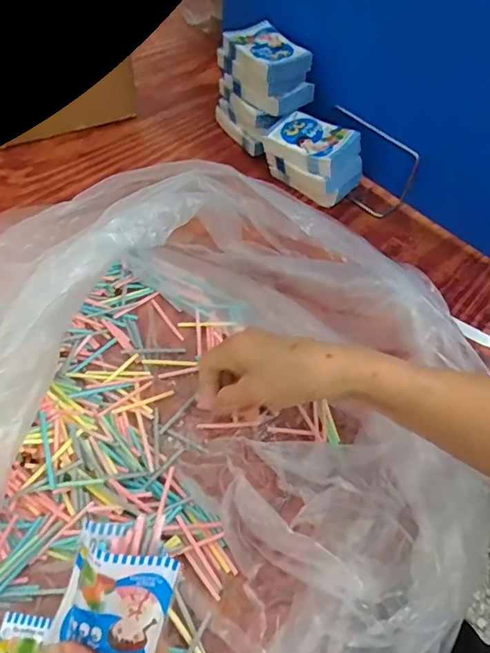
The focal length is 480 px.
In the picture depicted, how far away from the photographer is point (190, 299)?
528mm

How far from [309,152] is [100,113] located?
319mm

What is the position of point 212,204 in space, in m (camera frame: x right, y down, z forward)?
(-0.033, -0.121, 0.480)

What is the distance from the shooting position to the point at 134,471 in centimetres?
40.1

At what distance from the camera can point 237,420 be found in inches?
17.44

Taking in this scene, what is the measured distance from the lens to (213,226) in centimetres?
49.9

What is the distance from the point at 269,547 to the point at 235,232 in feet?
1.047

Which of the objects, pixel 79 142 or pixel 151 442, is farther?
pixel 79 142

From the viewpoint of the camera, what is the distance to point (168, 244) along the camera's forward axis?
0.537 m

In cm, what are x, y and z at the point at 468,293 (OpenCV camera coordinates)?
(26.5, -4.0, 57.4)

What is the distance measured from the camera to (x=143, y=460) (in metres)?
0.410

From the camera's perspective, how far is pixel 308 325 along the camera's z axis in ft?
1.582

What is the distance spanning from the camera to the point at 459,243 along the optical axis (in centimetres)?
60.9

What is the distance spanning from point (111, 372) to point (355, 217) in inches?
14.83

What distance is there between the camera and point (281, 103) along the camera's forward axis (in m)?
0.635

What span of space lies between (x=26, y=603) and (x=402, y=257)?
50.8 centimetres

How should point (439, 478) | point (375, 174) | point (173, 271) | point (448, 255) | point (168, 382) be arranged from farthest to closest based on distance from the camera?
point (375, 174) → point (448, 255) → point (173, 271) → point (168, 382) → point (439, 478)

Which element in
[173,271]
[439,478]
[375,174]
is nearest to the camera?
[439,478]

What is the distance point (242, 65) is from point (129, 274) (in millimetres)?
329

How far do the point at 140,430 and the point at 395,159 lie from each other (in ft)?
1.523

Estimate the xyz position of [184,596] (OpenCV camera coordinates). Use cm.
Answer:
(-4.4, 19.8, 35.5)

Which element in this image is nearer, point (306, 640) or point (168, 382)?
point (306, 640)
